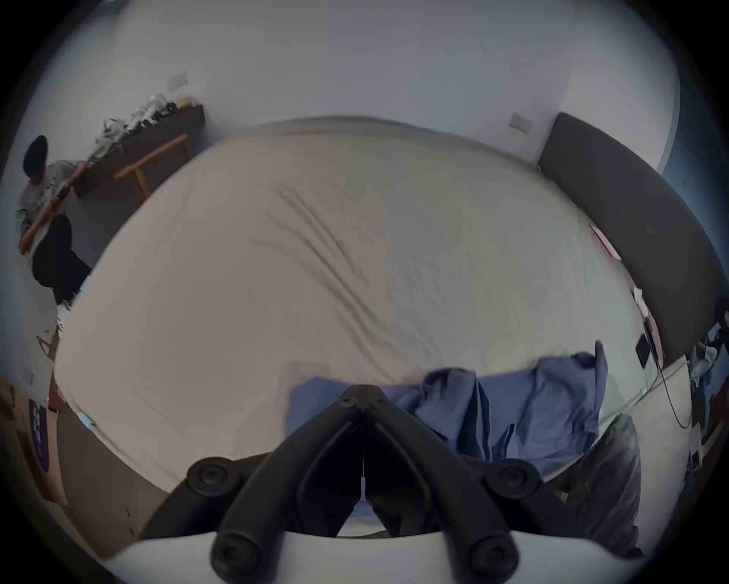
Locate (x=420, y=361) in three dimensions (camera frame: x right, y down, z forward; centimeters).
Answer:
(6.3, 7.6, 22.9)

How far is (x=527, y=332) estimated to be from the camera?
25.6 centimetres

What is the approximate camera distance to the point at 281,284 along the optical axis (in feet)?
0.902

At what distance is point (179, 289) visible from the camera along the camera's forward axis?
0.256 meters

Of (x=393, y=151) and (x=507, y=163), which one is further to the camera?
(x=507, y=163)

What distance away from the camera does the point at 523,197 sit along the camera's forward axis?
1.758ft

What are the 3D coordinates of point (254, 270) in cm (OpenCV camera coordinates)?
(-16.0, -3.2, 28.5)

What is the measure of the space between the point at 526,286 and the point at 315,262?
35.4 centimetres

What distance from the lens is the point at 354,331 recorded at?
245 mm

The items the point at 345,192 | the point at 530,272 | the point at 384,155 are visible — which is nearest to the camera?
the point at 530,272

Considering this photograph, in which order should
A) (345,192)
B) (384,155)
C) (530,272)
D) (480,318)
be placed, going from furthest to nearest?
(384,155) → (345,192) → (530,272) → (480,318)

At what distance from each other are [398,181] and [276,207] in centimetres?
28.6

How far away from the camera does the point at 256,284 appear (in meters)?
0.272

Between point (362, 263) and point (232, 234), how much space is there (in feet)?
0.787

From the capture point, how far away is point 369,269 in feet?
0.982

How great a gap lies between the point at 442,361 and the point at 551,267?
0.357m

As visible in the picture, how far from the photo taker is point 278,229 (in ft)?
1.108

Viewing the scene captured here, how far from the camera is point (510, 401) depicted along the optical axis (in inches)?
7.89

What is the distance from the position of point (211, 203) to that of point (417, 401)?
0.549 m

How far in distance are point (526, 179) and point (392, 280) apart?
35.40 inches

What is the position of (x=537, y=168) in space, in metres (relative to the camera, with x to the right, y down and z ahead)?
(1.064, -0.768, 0.896)

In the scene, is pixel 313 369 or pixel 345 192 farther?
pixel 345 192

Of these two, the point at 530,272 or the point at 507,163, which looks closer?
the point at 530,272
